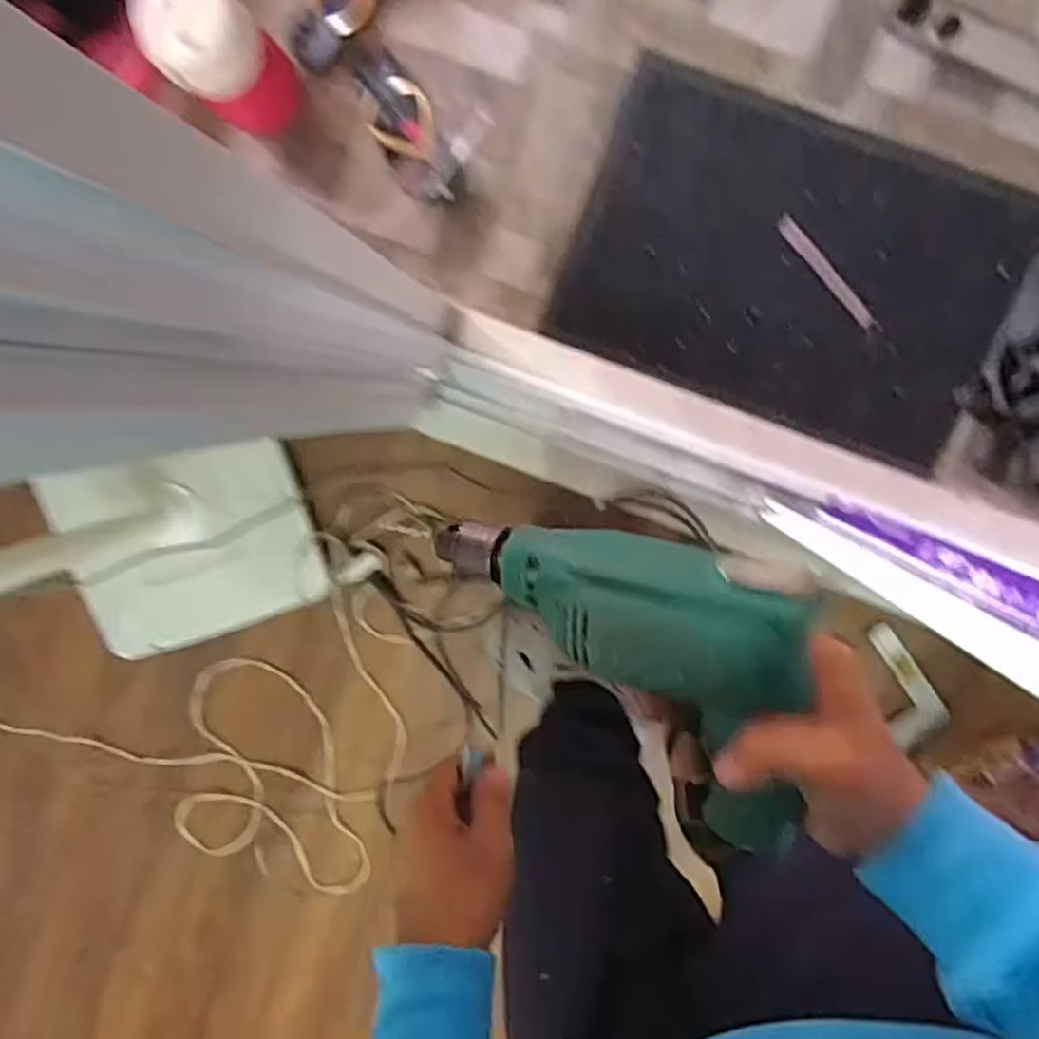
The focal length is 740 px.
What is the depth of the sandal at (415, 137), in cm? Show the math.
Edge pixels: (365, 53), (449, 204)
True span ≈ 23.6 cm
Span in pixels = √((449 - 365)² + (204 - 53)²) = 173 px
Depth = focal length · true span / span in pixels = 740 · 23.6 / 173 = 100.9 cm
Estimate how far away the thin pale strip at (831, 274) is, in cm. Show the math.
Edge pixels: (779, 218), (875, 329)
True span ≈ 20.3 cm
Span in pixels = √((875 - 779)² + (329 - 218)²) = 147 px
Depth = focal length · true span / span in pixels = 740 · 20.3 / 147 = 102.2 cm
